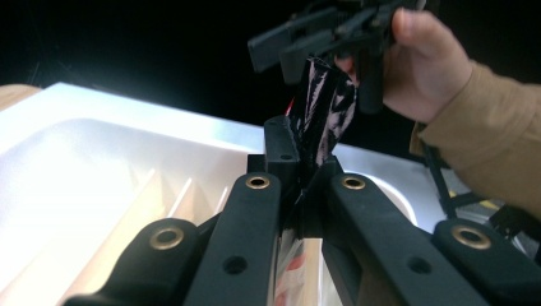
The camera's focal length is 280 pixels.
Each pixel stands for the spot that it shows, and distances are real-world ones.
distance from the point at column 468, row 65 to the point at column 285, row 160 is roughly 21.2 centimetres
Going straight from the point at column 144, row 59 to the point at column 448, row 182 covers 110.7 centimetres.
The camera sees the point at column 285, row 160 at a depth of 9.0 centimetres.
The scene depth at the point at column 144, row 59 is 107.9 centimetres.
Of the two, the point at column 448, row 182 and the point at column 132, row 45, the one nearest the camera is the point at column 448, row 182.
The extra depth of the point at column 472, row 32 over the point at column 468, row 65 is 44.3 centimetres.
The direct distance between the point at column 132, row 45 and the point at column 267, row 288 works out to 122.0 centimetres.
The distance between the lens and the point at column 267, row 288 is 4.7 centimetres.
